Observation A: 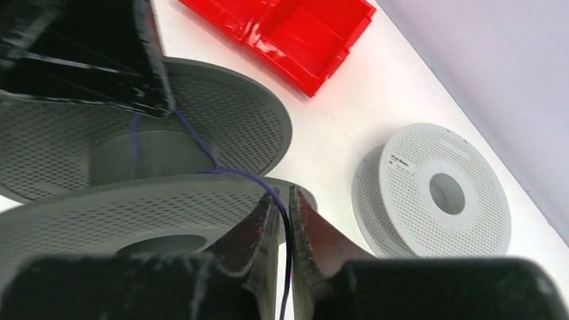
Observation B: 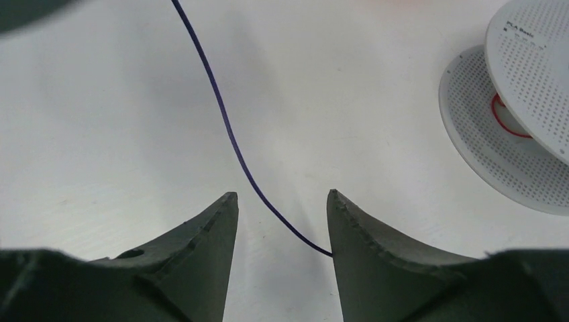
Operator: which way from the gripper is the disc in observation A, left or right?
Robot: left
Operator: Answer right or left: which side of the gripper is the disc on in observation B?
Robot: right
